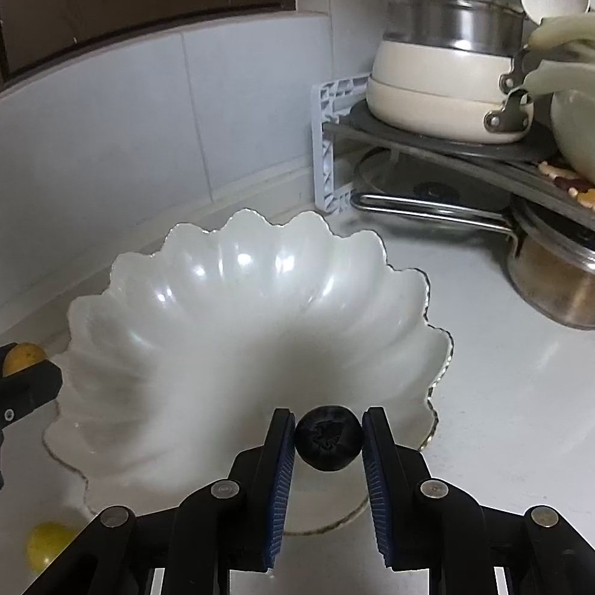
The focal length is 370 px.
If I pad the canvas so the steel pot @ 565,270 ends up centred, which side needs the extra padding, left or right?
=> Right
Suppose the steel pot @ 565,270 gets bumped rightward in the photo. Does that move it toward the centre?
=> No
